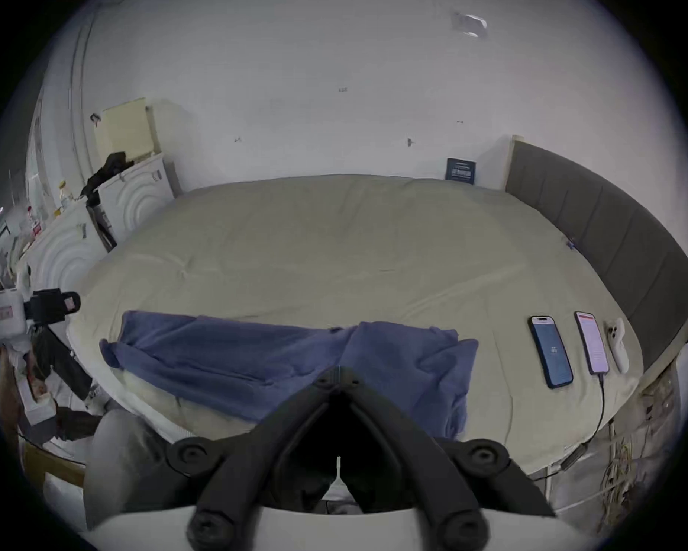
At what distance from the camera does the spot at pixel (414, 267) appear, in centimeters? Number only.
42.6

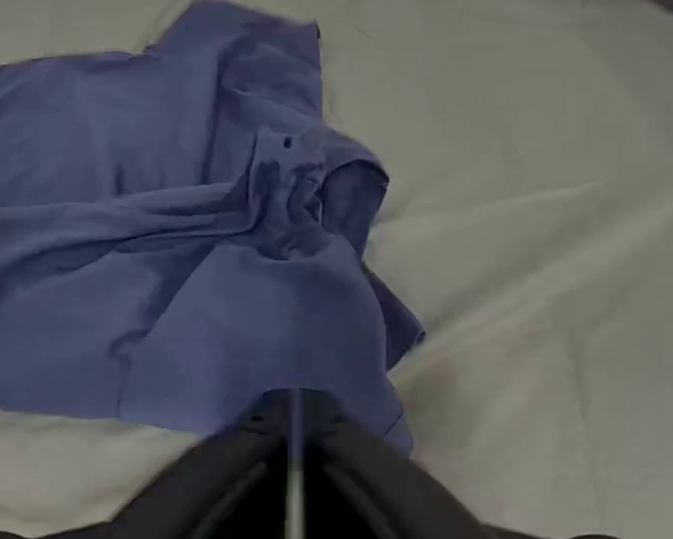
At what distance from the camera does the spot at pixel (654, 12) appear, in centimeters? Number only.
52.8

